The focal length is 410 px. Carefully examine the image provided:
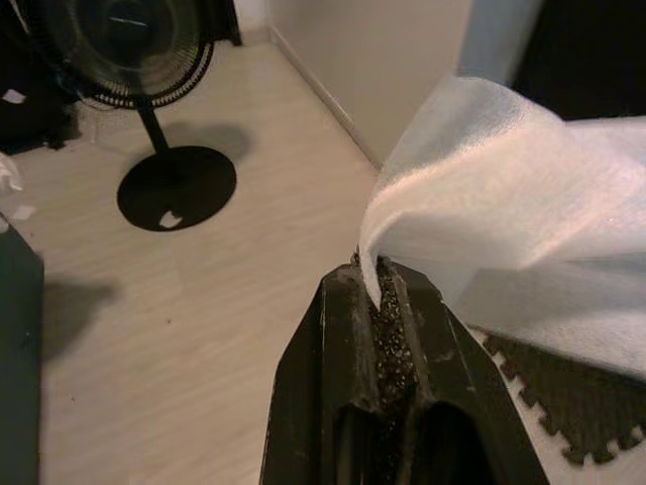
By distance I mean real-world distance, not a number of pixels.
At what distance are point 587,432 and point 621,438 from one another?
0.055m

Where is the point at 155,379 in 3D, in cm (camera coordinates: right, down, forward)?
(-34.7, 28.7, 84.5)

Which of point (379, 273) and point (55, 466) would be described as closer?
point (379, 273)

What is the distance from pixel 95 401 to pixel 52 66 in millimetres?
663

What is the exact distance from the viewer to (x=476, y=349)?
6.6 cm

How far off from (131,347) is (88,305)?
16.3 centimetres

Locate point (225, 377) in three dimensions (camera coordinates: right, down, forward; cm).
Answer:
(-20.2, 28.1, 84.1)

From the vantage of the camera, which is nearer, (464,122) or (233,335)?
(464,122)

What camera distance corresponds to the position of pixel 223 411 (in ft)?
2.669

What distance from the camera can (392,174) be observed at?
96 mm

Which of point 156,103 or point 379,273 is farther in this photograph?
point 156,103

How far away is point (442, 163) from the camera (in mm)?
92

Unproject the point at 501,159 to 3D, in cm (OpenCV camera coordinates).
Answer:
(3.9, -1.8, 8.9)

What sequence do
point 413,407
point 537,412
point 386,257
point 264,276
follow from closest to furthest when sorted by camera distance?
point 413,407 < point 386,257 < point 537,412 < point 264,276

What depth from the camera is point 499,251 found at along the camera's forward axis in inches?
3.58

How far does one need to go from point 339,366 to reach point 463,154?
2.26 inches

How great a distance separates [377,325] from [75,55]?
95.0 centimetres

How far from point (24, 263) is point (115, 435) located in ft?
1.441

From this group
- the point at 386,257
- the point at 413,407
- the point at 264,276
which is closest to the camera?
the point at 413,407

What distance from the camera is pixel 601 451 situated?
0.737 metres

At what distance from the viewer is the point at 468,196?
8.7 cm

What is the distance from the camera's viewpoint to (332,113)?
1301mm

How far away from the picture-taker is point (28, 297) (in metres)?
0.895
